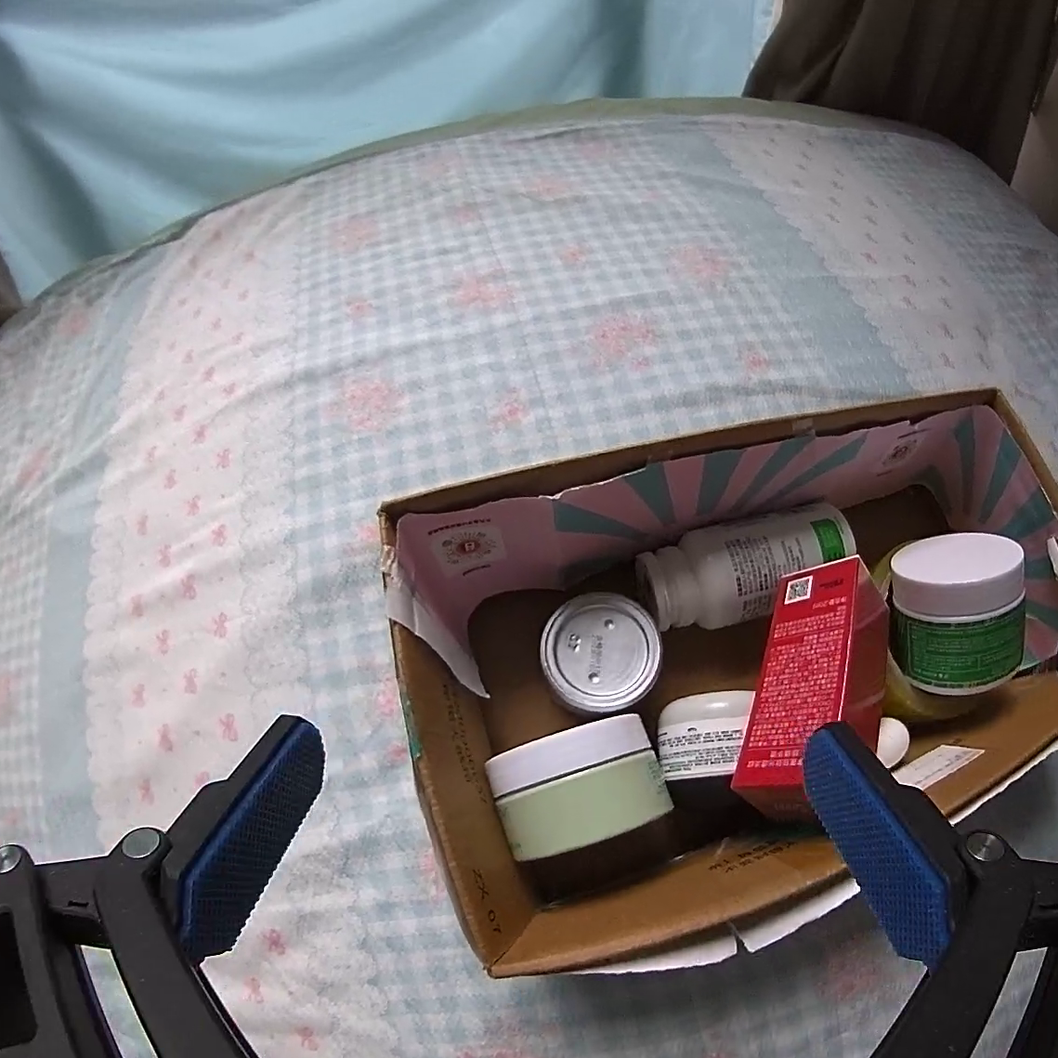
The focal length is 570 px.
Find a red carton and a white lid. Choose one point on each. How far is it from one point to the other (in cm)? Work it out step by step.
Red carton: at (826, 640), depth ≈ 20.5 cm
White lid: at (604, 740), depth ≈ 20.4 cm
Offset across the image ≈ 9.4 cm
Depth offset = 20.5 − 20.4 = 0.1 cm
Distance = √(offset across the image² + depth offset²) = √(9.4² + 0.1²) = 9.4 cm
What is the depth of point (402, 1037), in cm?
20.5
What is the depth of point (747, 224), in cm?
41.5
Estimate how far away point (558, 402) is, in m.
0.342
